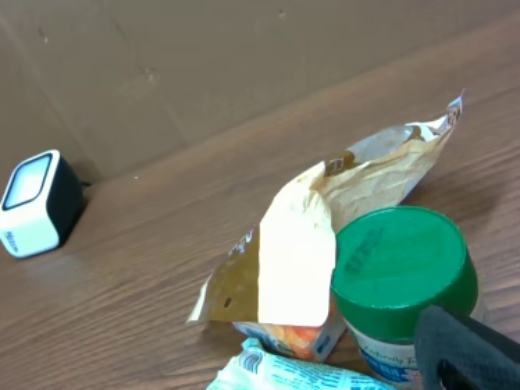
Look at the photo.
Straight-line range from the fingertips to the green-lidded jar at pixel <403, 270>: 6 in.
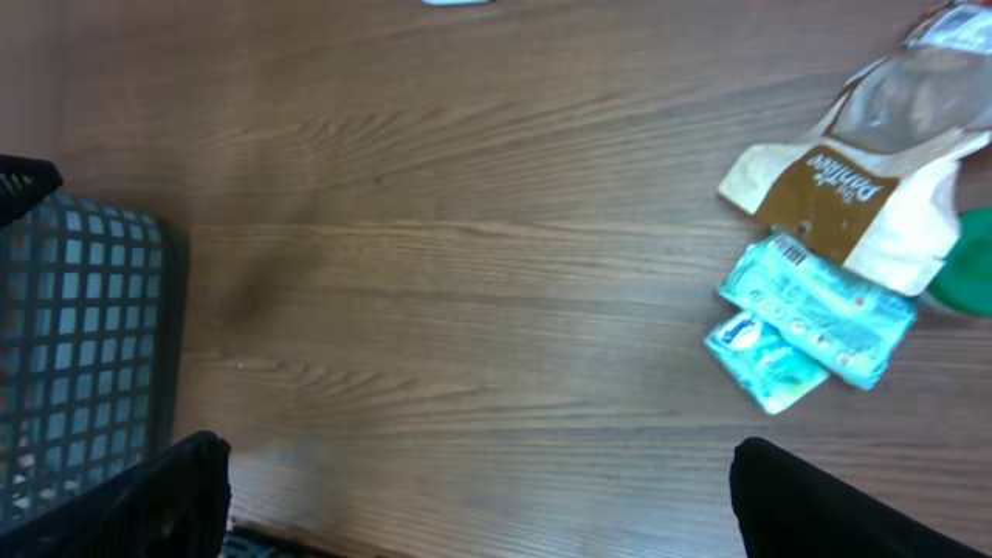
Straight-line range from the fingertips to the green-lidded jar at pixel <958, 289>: 14 in.
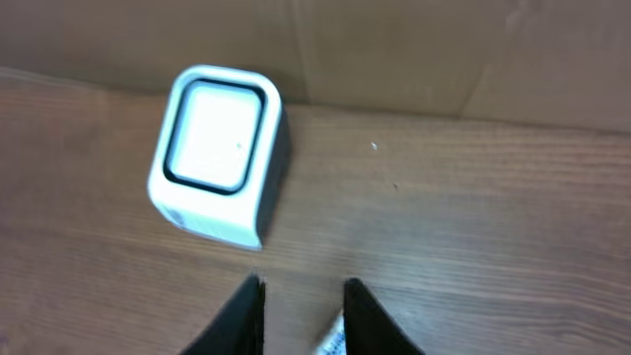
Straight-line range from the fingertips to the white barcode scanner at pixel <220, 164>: 6 in.
